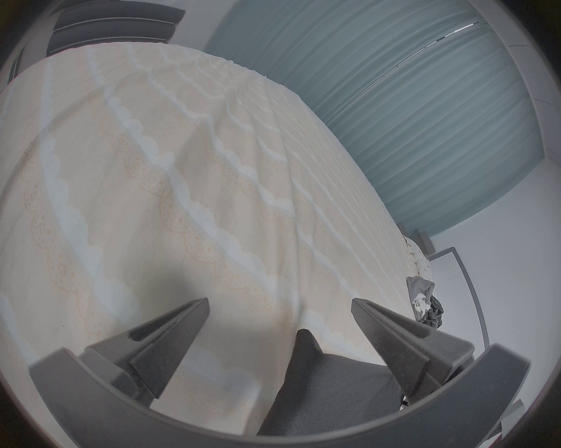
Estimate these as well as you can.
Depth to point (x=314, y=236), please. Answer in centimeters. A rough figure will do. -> 19
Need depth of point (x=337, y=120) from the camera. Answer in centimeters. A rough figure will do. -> 118
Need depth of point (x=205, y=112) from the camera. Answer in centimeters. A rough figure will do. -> 16
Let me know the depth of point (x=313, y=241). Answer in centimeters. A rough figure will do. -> 19
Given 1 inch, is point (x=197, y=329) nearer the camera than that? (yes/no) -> no
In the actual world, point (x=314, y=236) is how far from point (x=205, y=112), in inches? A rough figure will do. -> 8
